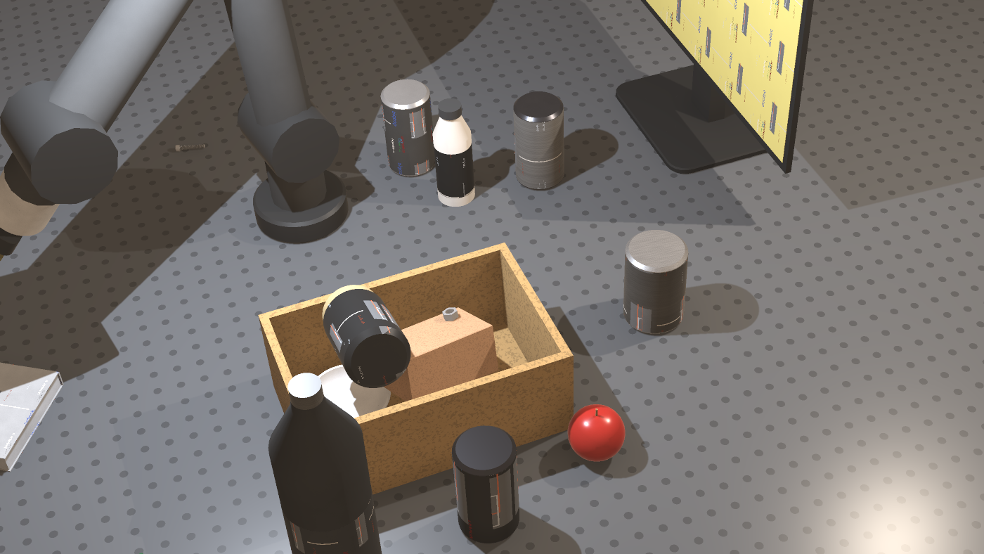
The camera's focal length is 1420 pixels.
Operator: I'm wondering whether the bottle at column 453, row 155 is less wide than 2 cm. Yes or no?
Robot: no
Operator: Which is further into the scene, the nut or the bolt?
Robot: That's the bolt.
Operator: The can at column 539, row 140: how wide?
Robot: Around 6 cm, I'd say.
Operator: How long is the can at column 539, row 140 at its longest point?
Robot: Estimated 13 cm.
